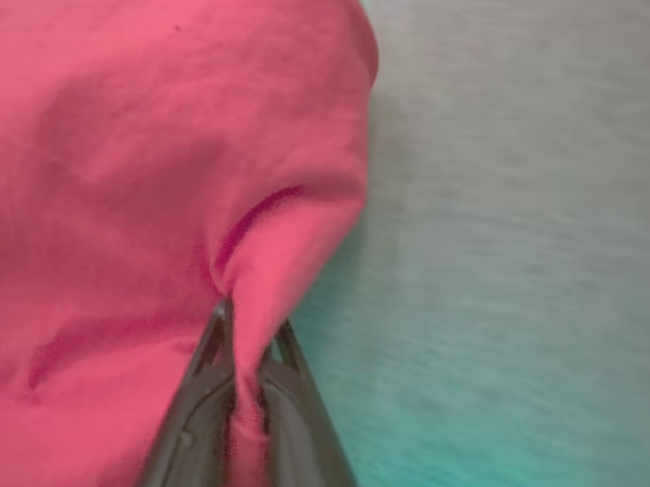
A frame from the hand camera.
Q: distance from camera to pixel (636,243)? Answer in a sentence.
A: The camera is separated from pixel (636,243) by 0.124 meters.
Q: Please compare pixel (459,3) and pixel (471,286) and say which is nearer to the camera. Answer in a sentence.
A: Looking at pixel (459,3) and pixel (471,286), the camera sits closer to pixel (471,286).
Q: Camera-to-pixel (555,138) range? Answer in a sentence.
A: From the look of it, pixel (555,138) is 0.144 meters from the camera.
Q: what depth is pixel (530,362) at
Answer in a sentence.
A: The distance between the lens and pixel (530,362) is 0.108 meters.
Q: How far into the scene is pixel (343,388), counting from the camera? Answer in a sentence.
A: Pixel (343,388) sits 0.105 meters from the camera.
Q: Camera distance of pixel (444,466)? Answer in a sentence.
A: Pixel (444,466) has a depth from the camera of 0.097 meters.
